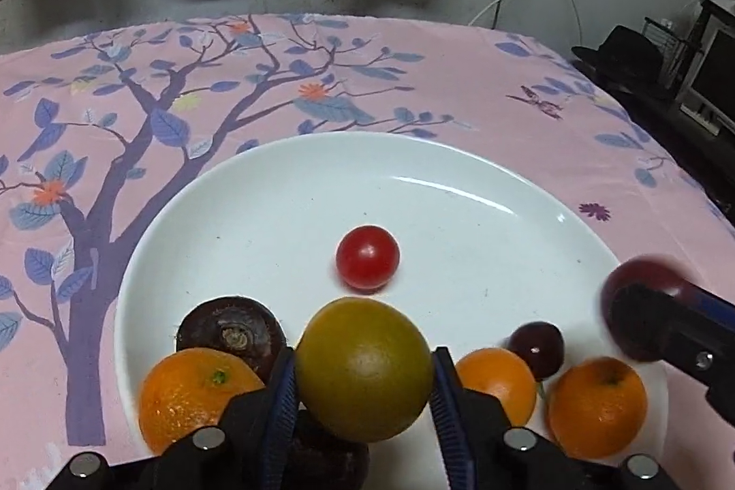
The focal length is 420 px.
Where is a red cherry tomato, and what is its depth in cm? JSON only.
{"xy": [366, 257], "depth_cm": 19.2}
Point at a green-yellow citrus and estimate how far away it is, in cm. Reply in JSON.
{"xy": [364, 377], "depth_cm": 10.5}
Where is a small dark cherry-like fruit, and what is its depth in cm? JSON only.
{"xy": [536, 346], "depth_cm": 17.1}
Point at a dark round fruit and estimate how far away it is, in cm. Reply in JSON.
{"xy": [231, 330], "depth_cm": 15.1}
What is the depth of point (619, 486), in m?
0.061
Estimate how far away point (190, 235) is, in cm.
18.9
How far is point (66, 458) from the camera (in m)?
0.125
